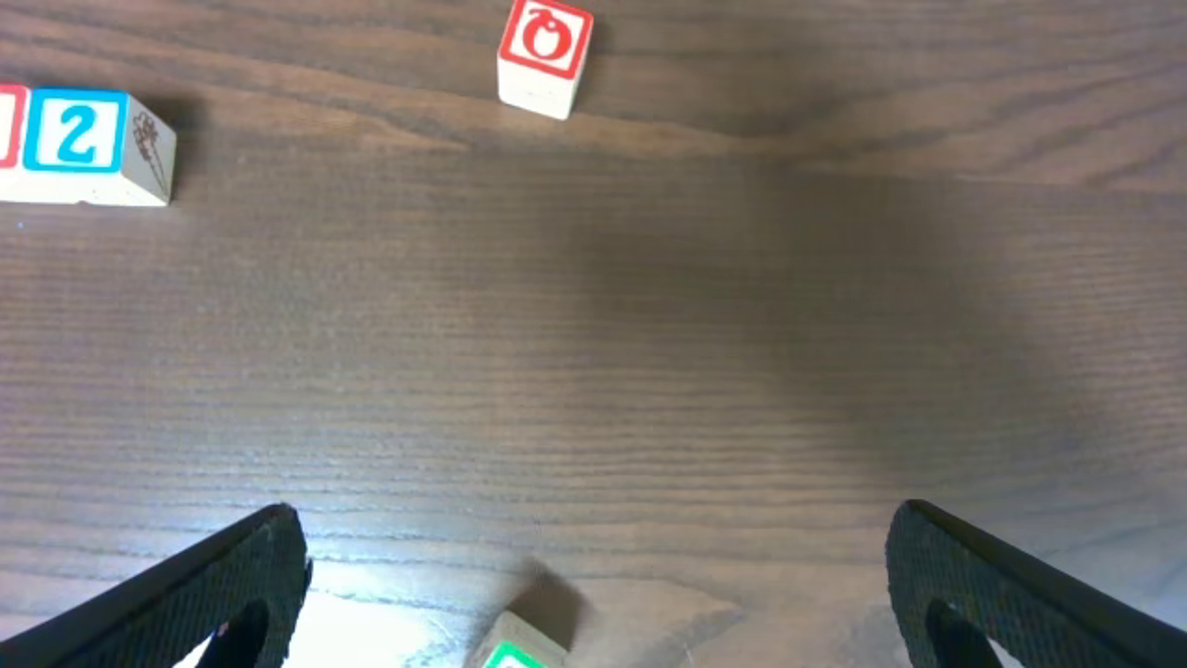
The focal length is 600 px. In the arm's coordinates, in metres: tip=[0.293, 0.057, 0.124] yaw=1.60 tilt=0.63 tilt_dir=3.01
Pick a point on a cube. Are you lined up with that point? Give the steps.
Cube: pixel (538, 65)
Spot straight below the gripper: (546, 491)
Error right in the image ≈ -0.008 m
Error up in the image ≈ 0.152 m
Image right, in the arm's axes = (cos(yaw), sin(yaw)) = (cos(1.60), sin(1.60)) = (-0.029, 1.000)
Image up, in the arm's axes = (-sin(yaw), cos(yaw)) = (-1.000, -0.029)
Move = error right × image right + error up × image up = -0.008 × (-0.029, 1.000) + 0.152 × (-1.000, -0.029) = (-0.152, -0.012) m
Target = tip + move = (0.293, 0.057) + (-0.152, -0.012) = (0.141, 0.045) m
Length of the move = √((-0.152)² + (-0.012)²) = 0.152 m
Lined up (within 0.02 m)? 0.152 ≥ 0.02, so no
